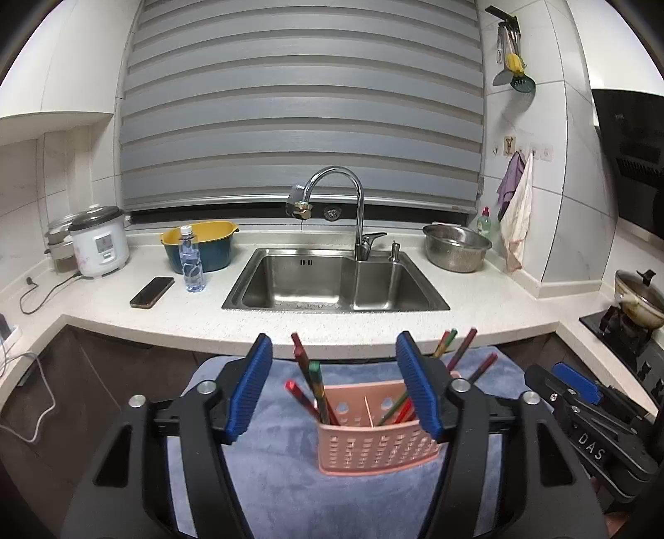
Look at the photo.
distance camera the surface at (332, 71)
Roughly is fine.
773 mm

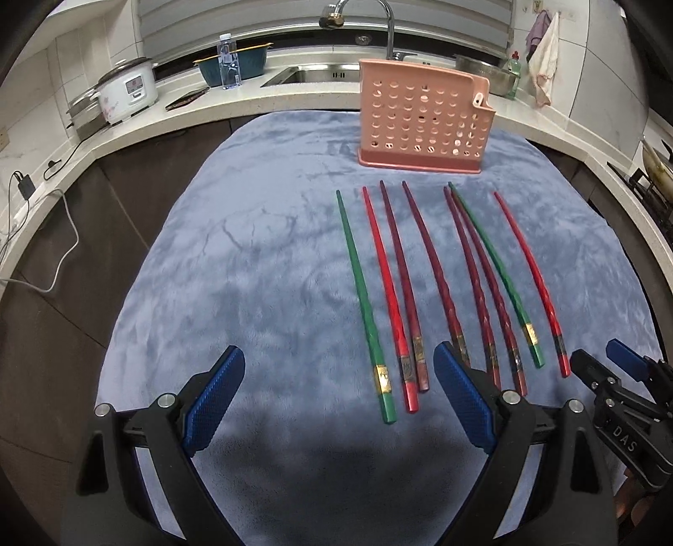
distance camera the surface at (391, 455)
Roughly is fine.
127 mm

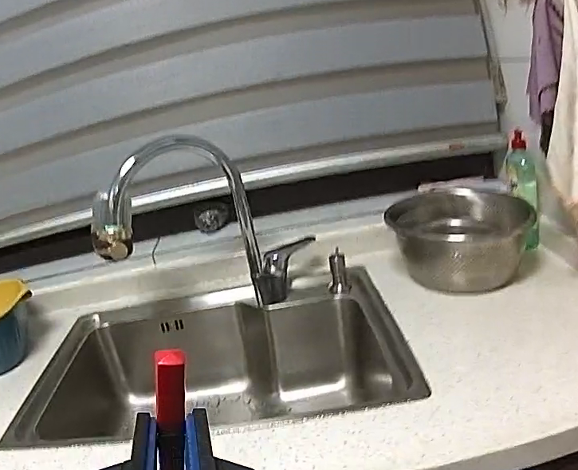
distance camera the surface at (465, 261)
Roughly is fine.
749 mm

